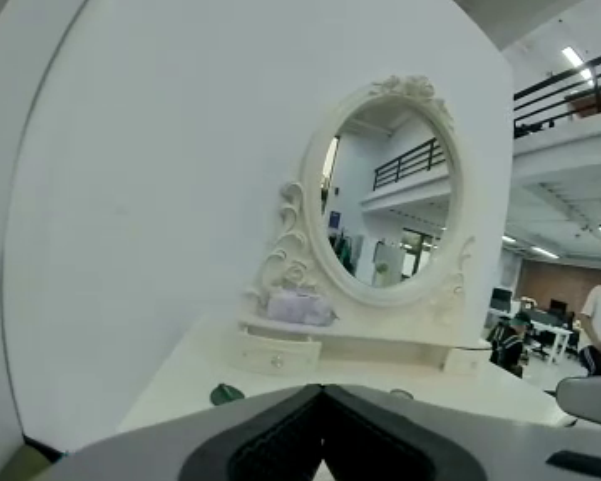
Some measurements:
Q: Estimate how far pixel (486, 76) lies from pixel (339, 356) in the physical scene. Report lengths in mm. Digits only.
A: 1169
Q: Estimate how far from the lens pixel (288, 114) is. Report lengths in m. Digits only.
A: 0.666
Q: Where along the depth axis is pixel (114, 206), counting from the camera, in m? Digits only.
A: 0.604
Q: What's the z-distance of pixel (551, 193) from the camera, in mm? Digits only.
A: 2686
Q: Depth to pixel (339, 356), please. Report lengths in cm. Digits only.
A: 59.3
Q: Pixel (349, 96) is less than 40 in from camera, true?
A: yes
